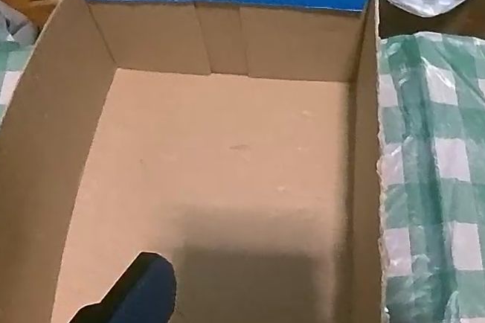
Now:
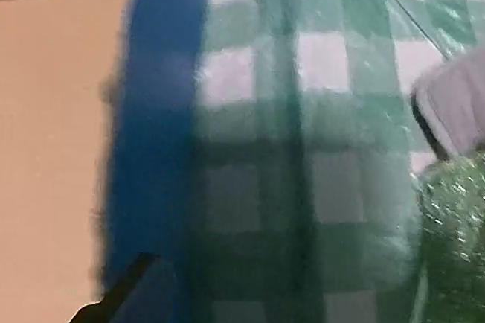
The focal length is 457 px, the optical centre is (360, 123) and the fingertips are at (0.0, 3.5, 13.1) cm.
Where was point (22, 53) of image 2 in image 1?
[189, 122]
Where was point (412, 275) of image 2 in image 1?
out of view
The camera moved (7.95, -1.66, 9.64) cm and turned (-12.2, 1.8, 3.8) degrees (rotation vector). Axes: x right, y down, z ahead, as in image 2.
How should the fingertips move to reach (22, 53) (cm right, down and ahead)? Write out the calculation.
Match in image 1: (189, 122)
Lens distortion: too large to triangulate
Depth ≈ 24.2 cm
Right of the camera ≈ -22.6 cm
Down from the camera ≈ -4.7 cm
From the fingertips = (right, down, depth) - fingertips = (-22.6, -4.7, 24.2) - (0.0, 3.5, 13.1) = (-22.6, -8.2, 11.1) cm
Between the fingers? no
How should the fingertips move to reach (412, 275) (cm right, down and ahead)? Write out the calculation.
Match in image 1: out of view, so can't triangulate
Depth ≈ 21.9 cm
Right of the camera ≈ 2.6 cm
Down from the camera ≈ 7.6 cm
From the fingertips = (right, down, depth) - fingertips = (2.6, 7.6, 21.9) - (0.0, 3.5, 13.1) = (2.6, 4.1, 8.8) cm
Between the fingers? no
